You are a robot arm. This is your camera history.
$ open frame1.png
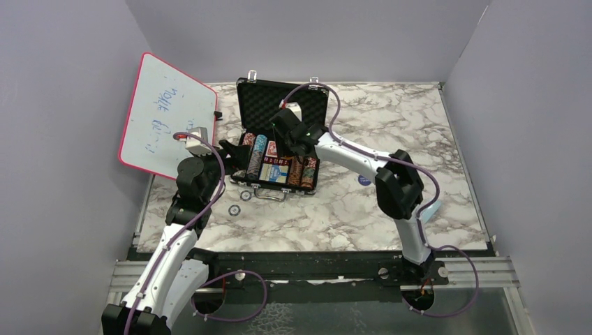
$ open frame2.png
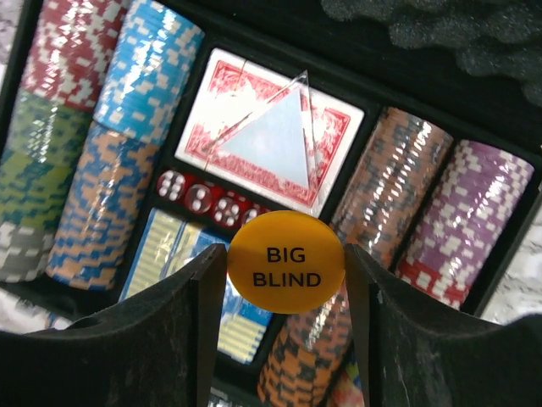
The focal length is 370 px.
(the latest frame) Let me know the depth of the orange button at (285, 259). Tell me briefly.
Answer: Maybe 14.7 centimeters.
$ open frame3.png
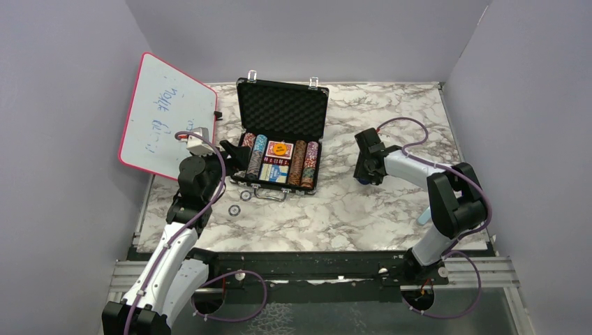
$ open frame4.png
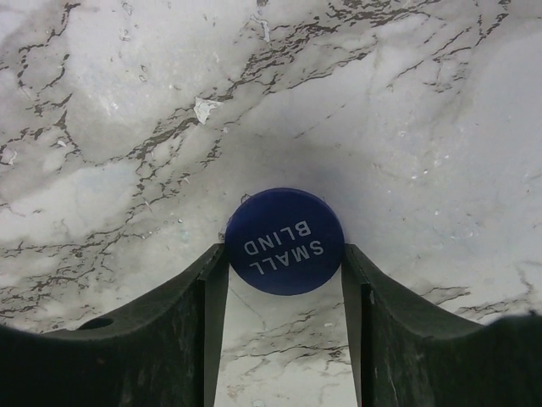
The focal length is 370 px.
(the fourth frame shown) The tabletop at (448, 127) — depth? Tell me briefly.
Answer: It's roughly 12.6 centimeters from the lens.
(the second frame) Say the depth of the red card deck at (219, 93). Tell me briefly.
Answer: The red card deck at (219, 93) sits about 20.7 centimeters away.
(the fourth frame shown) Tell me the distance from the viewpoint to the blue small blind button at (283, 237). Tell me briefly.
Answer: 14.0 centimeters, roughly.
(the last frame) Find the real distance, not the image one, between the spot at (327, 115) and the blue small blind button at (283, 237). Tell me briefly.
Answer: Straight line: 4.8 centimeters.
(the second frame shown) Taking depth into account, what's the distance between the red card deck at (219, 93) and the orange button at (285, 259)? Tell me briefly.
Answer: The distance is about 10.8 centimeters.
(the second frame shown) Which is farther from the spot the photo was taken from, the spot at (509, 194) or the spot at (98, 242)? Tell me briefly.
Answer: My answer is the spot at (98, 242).
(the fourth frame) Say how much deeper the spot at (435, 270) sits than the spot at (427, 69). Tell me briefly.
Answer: Looks like 2.9 centimeters.
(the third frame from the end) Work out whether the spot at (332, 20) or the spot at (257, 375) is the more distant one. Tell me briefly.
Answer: The spot at (257, 375) is farther.
